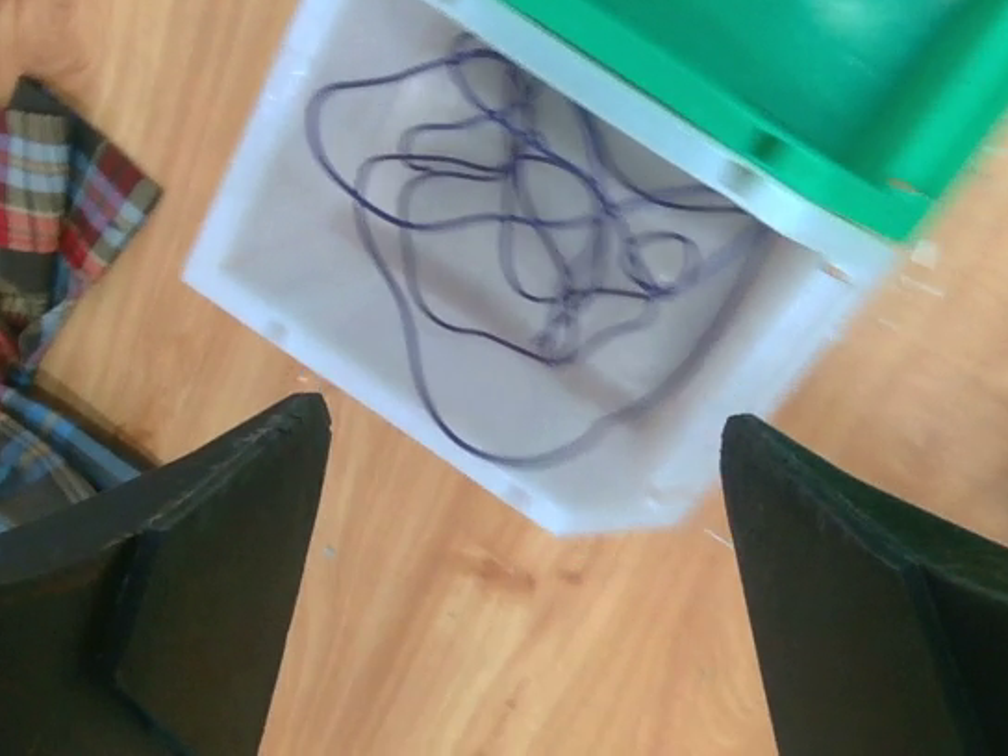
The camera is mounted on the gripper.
Sliding the camera sideways to centre the white bin at pixel column 278, row 265, which way should it move, left or right? left
Moving the white bin at pixel column 278, row 265 away from the photo's centre by pushing: which side is the pusher on, right or left? right
